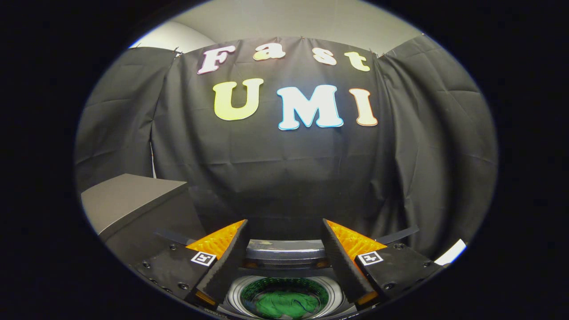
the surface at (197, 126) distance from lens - 74.5 cm
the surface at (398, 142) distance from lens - 67.4 cm
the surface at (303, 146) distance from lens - 77.9 cm
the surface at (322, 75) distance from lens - 73.3 cm
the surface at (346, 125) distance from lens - 76.8 cm
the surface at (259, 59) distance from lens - 74.1 cm
